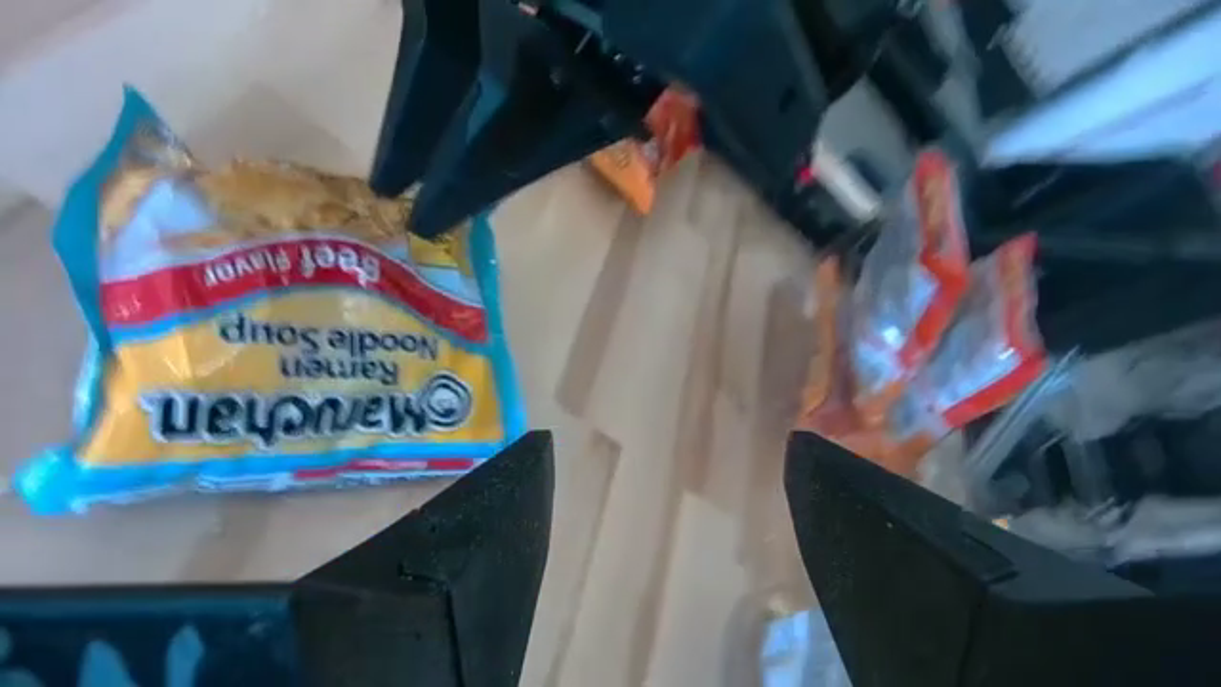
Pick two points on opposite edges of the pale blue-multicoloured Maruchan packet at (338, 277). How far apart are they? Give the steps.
Physical size ≈ 13.4 cm
Edge pixels: (77, 303), (497, 262)
Size in pixels = √((497 − 77)² + (303 − 262)²) = 422 px
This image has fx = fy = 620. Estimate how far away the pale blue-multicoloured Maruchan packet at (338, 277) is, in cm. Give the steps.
Distance from the camera = focal length × physical size / size in pixels = 620 × 13.4 / 422 = 19.7 cm
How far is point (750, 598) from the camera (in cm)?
32.1
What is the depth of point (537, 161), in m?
0.189
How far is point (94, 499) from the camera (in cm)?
15.2
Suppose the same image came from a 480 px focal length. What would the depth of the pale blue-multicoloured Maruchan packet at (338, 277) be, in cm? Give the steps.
Distance from the camera = focal length × physical size / size in pixels = 480 × 13.4 / 422 = 15.2 cm
